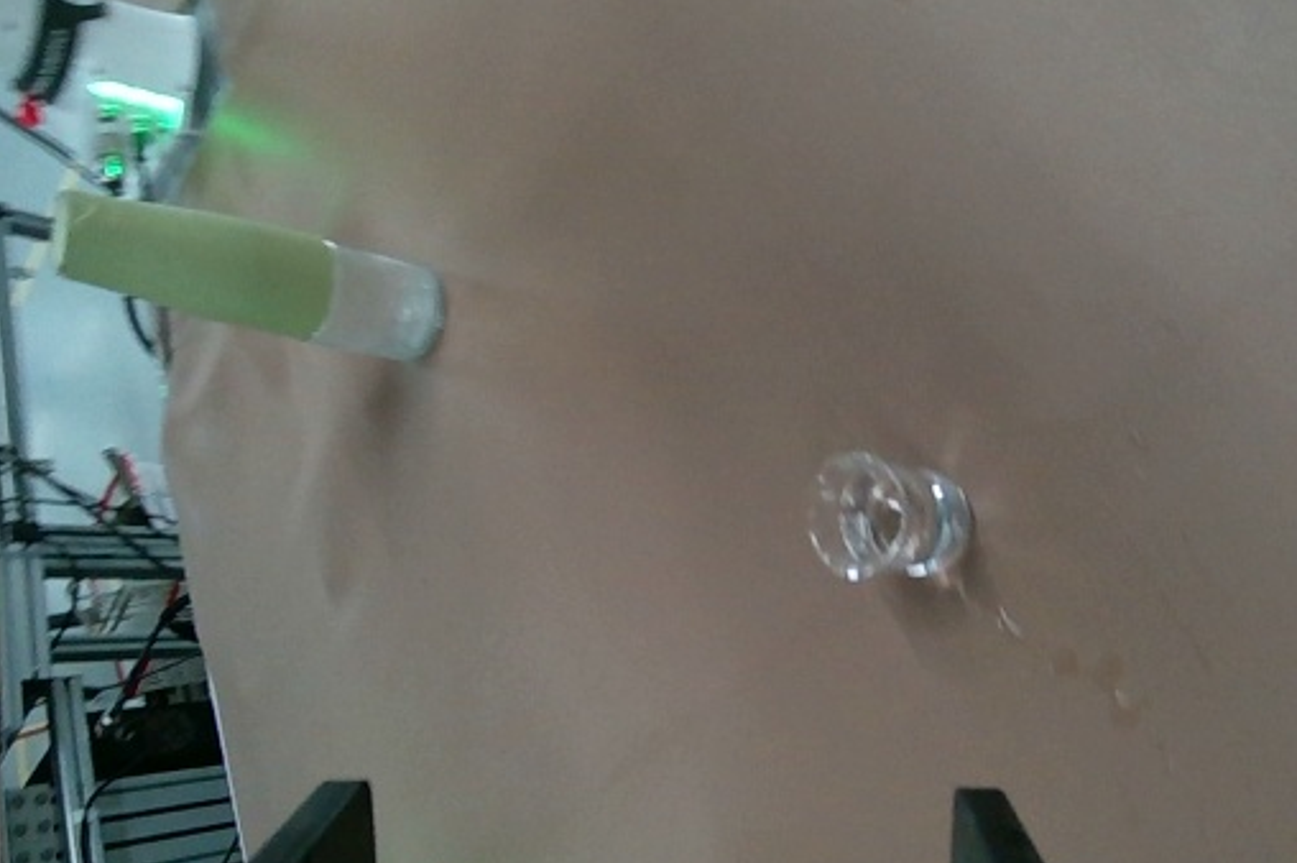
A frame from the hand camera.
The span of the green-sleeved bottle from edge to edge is 7 cm.
